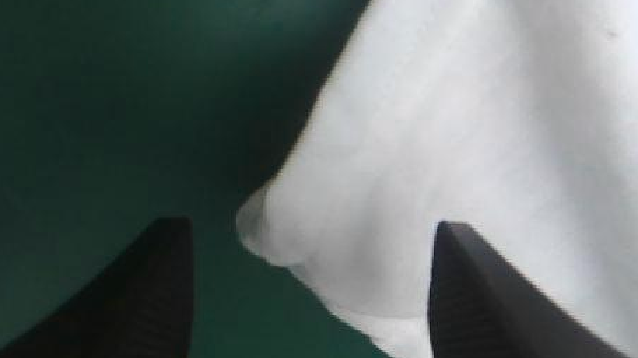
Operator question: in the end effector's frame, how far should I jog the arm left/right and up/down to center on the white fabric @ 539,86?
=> Right 4.4 centimeters, up 2.6 centimeters.
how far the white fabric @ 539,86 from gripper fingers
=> 5.6 centimeters.
